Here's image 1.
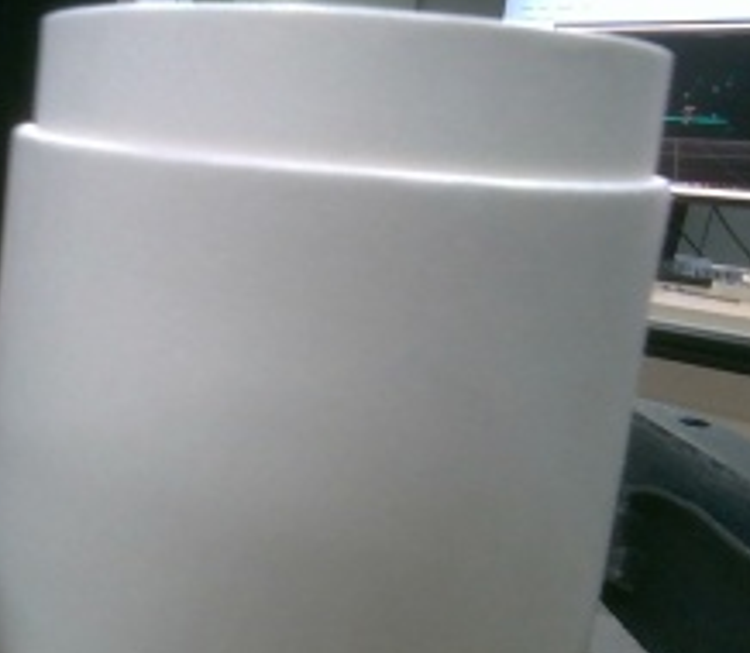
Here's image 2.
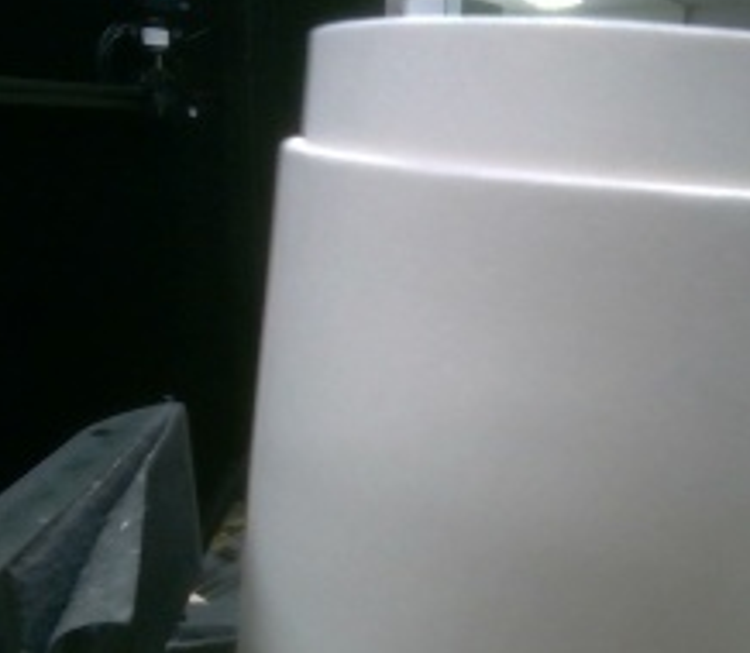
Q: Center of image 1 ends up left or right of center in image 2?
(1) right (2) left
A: 1
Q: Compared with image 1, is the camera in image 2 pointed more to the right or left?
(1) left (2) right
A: 1
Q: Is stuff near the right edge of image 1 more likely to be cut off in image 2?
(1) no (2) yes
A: 2
